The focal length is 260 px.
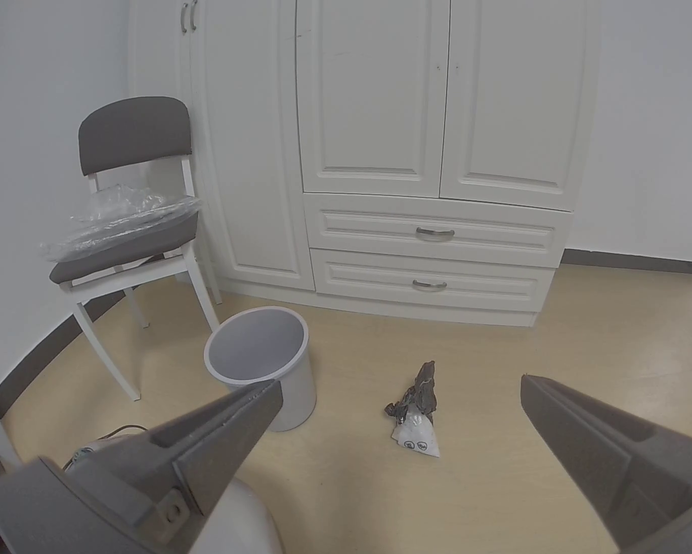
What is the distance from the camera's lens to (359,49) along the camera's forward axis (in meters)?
0.51

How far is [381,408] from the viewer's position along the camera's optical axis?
2.113ft

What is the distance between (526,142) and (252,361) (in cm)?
91.3

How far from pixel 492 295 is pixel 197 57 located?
1.24 m

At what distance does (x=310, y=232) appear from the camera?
0.84 m

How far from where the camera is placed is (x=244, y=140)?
73.7 centimetres

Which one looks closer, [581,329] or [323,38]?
[323,38]

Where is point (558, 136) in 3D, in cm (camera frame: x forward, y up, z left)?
(46.5, 35.2, -52.5)

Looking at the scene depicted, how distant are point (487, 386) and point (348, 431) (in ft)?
1.30

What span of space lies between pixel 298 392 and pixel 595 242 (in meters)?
1.56

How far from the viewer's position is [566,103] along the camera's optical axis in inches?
16.37

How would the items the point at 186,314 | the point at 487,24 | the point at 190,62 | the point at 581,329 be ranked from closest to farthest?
1. the point at 487,24
2. the point at 190,62
3. the point at 581,329
4. the point at 186,314

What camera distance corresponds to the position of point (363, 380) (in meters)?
0.73

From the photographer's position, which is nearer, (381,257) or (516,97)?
(516,97)

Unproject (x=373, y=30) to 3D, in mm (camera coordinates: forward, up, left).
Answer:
(477, 596, -39)

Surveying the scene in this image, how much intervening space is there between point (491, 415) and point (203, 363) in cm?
86.5

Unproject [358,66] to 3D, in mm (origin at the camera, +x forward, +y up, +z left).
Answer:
(538, 521, -12)

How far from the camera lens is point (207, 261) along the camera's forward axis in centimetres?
98.6

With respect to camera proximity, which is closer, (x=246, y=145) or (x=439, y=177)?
(x=439, y=177)

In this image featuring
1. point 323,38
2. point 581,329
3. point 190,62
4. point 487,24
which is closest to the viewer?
point 487,24

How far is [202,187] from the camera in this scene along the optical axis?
2.890 feet

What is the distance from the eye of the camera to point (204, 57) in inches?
24.56

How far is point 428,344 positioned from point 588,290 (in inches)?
34.35
